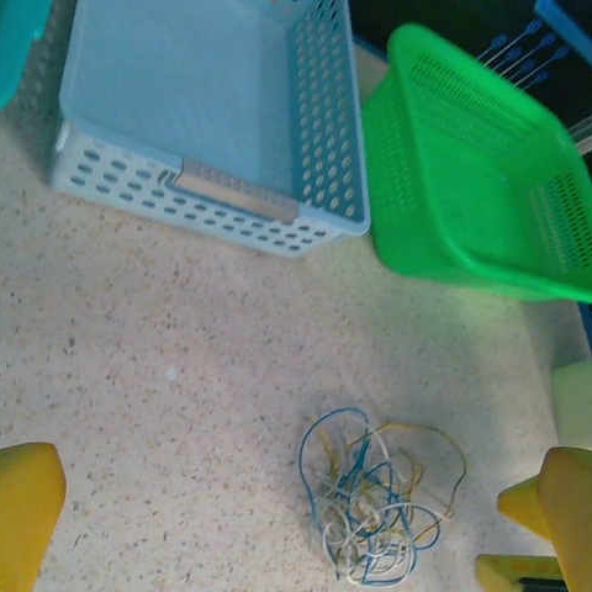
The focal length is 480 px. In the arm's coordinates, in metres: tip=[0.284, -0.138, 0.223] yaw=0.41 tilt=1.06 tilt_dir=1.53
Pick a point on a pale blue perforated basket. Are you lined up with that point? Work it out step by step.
Pale blue perforated basket: pixel (211, 116)
Spot straight below the gripper: (49, 495)
Error right in the picture ≈ 0.062 m
Error up in the picture ≈ 0.291 m
Picture right, in the arm's axes = (cos(yaw), sin(yaw)) = (cos(0.41), sin(0.41)) = (0.917, 0.399)
Picture up, in the arm's axes = (-sin(yaw), cos(yaw)) = (-0.399, 0.917)
Move = error right × picture right + error up × picture up = 0.062 × (0.917, 0.399) + 0.291 × (-0.399, 0.917) = (-0.059, 0.292) m
Goal = tip + move = (0.284, -0.138) + (-0.059, 0.292) = (0.225, 0.154) m
Distance to move = √((-0.059)² + 0.292²) = 0.298 m
Lined up (within 0.02 m)? 0.298 ≥ 0.02, so no
